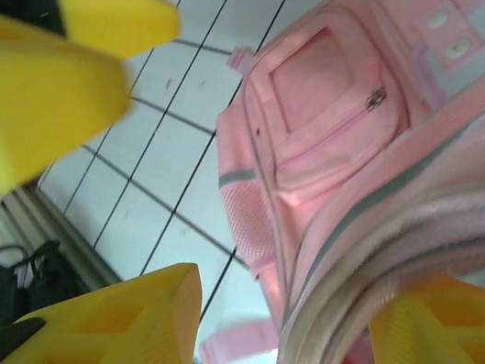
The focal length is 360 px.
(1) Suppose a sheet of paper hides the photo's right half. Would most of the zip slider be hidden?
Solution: yes
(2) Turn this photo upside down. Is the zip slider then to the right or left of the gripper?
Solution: left
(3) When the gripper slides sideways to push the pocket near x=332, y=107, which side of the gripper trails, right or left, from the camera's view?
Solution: left
